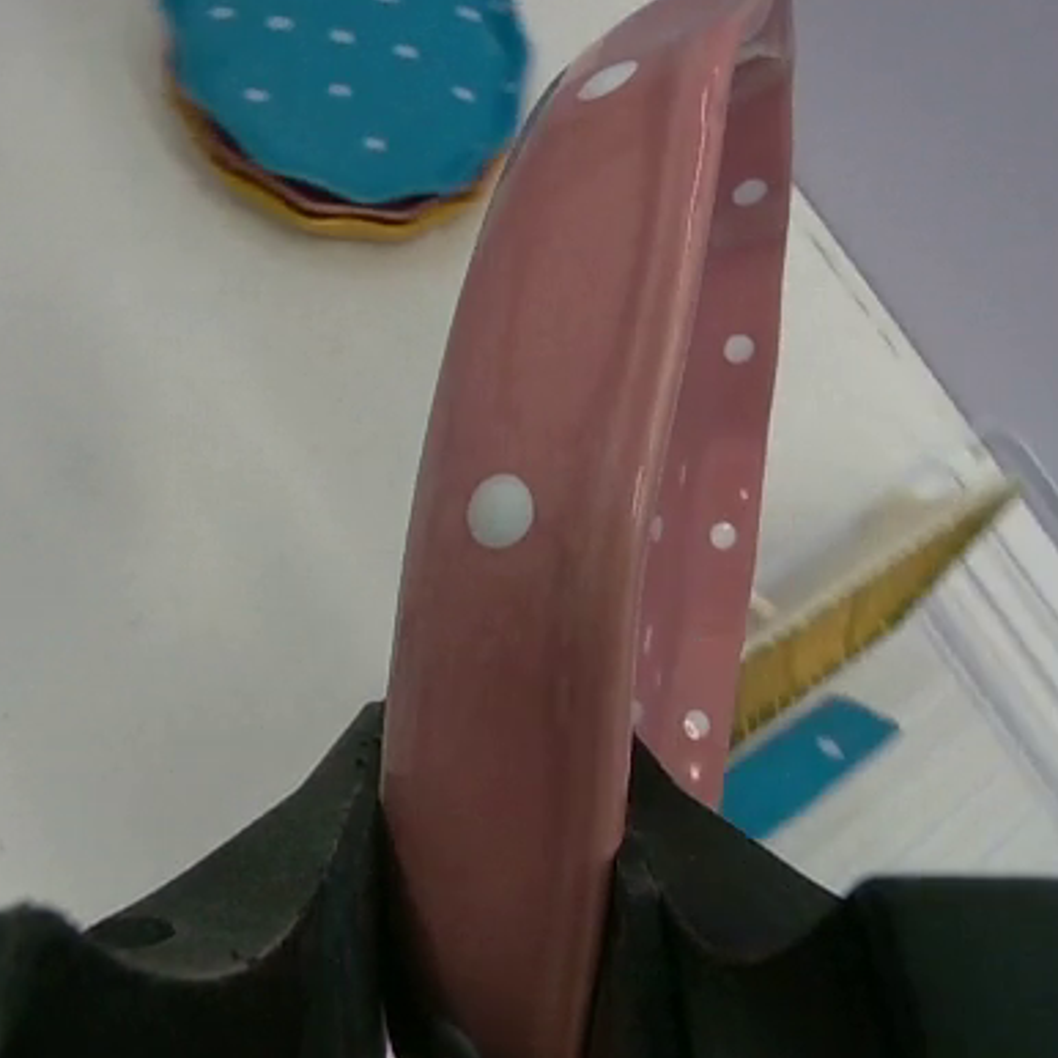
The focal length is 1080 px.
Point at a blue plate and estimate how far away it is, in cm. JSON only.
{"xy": [352, 45], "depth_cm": 56.9}
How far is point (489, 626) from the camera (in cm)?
9.7
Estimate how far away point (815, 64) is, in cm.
63.2
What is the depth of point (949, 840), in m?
0.571
